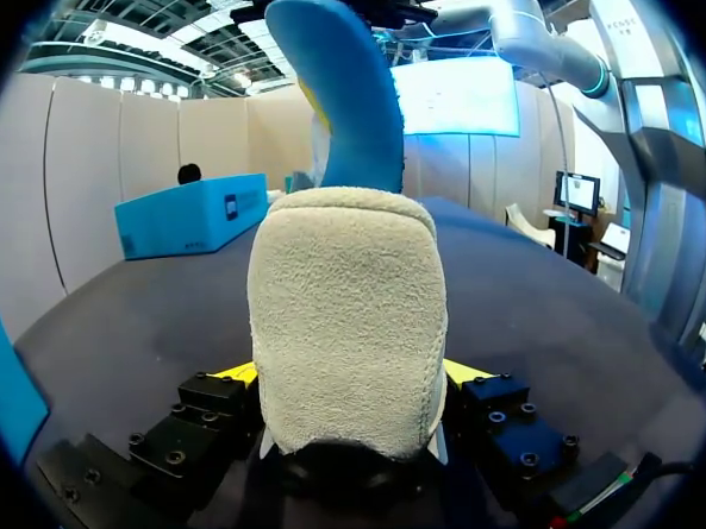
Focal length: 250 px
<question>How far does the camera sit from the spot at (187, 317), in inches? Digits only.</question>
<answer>8.7</answer>
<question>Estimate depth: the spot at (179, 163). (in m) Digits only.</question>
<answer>1.925</answer>
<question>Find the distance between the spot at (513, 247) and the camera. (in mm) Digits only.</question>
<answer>386</answer>
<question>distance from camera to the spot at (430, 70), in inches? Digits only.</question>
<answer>58.2</answer>
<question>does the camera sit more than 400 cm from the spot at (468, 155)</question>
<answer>nope</answer>
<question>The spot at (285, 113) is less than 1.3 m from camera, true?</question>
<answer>nope</answer>
